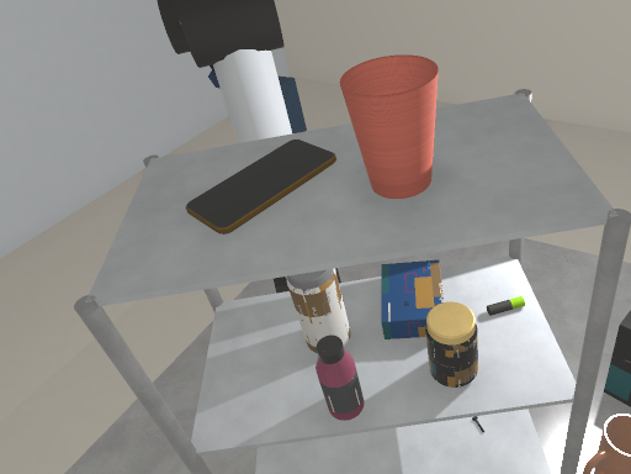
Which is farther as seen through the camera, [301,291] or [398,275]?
[398,275]

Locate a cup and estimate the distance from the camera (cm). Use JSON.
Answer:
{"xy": [394, 121], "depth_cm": 44.5}

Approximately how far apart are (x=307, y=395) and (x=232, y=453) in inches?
13.77

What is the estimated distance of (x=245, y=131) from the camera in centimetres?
74.2

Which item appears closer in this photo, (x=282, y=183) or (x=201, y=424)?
(x=282, y=183)

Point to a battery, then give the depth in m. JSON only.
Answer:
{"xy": [505, 305], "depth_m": 0.703}

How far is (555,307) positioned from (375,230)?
71.6 cm

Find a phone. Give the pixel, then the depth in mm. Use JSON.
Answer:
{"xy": [259, 185], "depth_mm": 563}

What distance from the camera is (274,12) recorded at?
634mm

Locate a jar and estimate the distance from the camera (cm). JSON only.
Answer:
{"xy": [452, 345], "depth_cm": 59.0}

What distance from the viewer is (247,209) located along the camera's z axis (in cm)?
53.3

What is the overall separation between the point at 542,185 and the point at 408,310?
280 millimetres

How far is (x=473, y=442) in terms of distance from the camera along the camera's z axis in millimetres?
856

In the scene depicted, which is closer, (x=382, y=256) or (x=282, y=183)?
(x=382, y=256)

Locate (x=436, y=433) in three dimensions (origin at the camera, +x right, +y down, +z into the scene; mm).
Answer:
(205, 331, 882)

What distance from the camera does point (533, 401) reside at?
1.982 feet

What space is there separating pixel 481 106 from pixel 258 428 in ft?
1.56

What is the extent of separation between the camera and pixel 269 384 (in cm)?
70.3

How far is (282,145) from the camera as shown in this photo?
62.3 cm

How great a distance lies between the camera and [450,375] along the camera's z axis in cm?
62.1

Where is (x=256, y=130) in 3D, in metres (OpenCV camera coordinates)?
(-0.082, -0.149, 0.736)
